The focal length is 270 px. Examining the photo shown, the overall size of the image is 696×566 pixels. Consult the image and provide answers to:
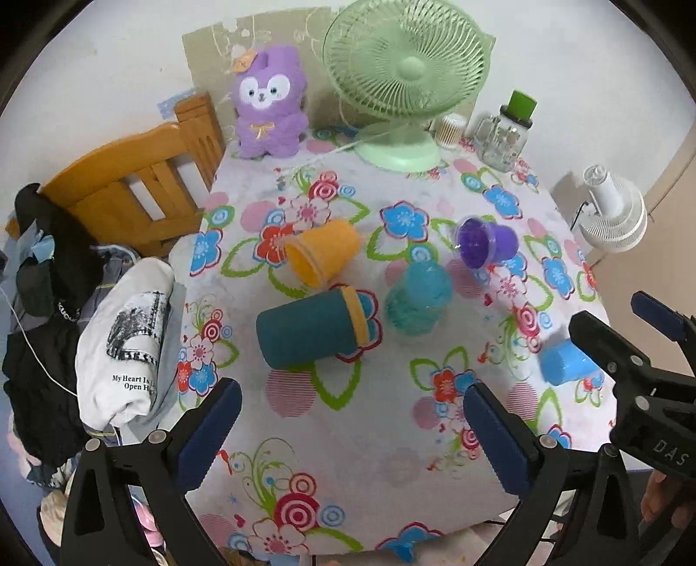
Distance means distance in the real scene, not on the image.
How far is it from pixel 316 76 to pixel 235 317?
0.468 meters

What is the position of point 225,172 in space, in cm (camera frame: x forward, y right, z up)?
(43.0, -24.2, 25.3)

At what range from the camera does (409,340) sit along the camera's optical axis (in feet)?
1.024

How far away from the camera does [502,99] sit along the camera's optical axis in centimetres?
41.5

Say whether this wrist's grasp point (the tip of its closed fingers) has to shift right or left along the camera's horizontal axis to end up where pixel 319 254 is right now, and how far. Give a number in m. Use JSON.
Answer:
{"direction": "left", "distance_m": 0.032}

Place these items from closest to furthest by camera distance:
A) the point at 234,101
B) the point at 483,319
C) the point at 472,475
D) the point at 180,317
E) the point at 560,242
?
the point at 472,475 < the point at 483,319 < the point at 234,101 < the point at 560,242 < the point at 180,317

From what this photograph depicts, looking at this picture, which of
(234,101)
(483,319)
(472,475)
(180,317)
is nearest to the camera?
(472,475)

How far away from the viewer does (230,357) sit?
29.5 cm

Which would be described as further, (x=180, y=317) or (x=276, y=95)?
(x=180, y=317)

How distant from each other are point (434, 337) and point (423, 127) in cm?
48.8

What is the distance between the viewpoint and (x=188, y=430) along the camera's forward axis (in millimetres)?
69

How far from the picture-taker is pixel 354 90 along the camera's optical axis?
0.279 meters

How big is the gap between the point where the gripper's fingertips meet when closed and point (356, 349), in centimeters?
17.6

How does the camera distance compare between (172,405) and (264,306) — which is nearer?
(264,306)

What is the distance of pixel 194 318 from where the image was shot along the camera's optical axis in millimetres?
311

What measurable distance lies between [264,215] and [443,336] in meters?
0.311

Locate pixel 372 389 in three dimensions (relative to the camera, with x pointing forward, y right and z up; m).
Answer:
(0.288, 0.024, -0.096)

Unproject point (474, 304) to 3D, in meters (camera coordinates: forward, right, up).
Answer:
(0.334, 0.167, -0.002)

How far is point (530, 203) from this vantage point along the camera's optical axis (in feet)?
1.422

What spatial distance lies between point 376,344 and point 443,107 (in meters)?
0.342

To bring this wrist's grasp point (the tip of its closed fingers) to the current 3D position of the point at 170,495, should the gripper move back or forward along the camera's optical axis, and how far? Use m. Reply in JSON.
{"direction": "back", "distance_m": 0.089}

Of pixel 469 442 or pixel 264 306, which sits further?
pixel 264 306

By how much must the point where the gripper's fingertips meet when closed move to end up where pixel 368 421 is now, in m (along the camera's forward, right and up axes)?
(0.142, 0.020, -0.095)

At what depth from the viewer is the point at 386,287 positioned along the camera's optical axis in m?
0.340

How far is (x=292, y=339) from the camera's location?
0.256 metres

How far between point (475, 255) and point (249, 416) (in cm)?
36.3

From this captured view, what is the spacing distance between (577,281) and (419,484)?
438 mm
